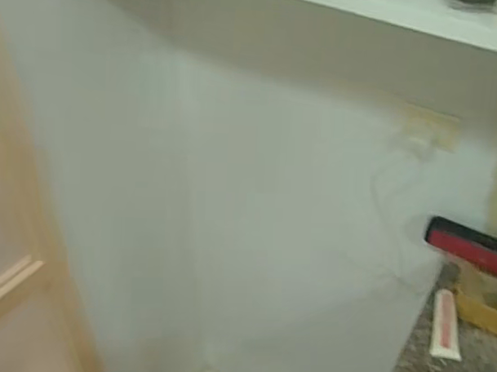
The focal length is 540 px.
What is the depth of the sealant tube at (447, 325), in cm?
103.4
